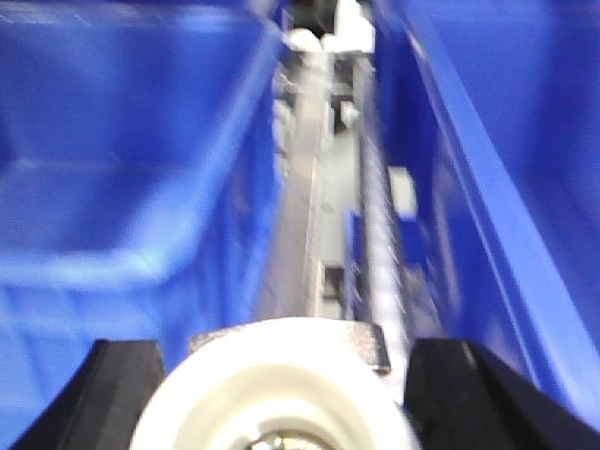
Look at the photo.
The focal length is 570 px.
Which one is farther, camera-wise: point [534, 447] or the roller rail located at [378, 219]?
The roller rail located at [378, 219]
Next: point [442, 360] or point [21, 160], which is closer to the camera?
Point [442, 360]
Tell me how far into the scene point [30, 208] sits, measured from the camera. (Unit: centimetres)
Roughly 56.9 cm
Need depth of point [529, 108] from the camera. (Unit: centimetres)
Roughly 57.7 cm
